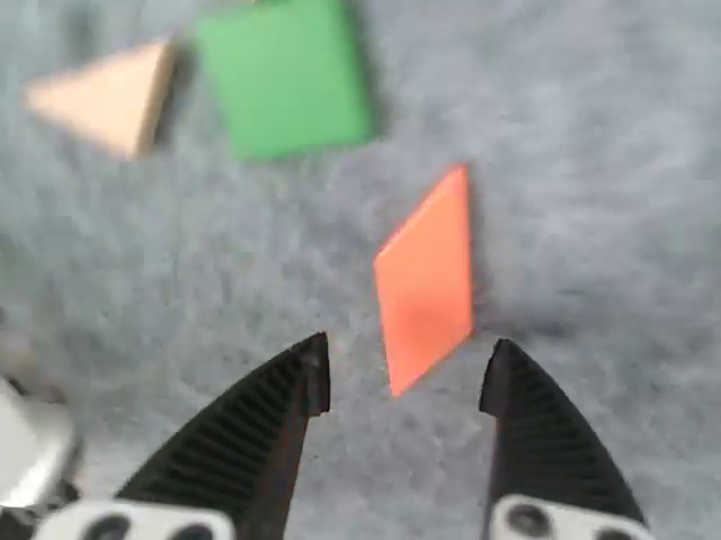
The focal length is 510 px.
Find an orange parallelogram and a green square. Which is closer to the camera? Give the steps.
Orange parallelogram: pixel (421, 267), depth ≈ 14.6 cm
Green square: pixel (282, 59), depth ≈ 12.5 cm
Comparison: 12.5 < 14.6
Answer: green square
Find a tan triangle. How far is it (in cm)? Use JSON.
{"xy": [108, 101], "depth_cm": 13.8}
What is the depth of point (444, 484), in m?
0.202
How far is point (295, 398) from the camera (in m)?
0.107
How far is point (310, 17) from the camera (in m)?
0.119
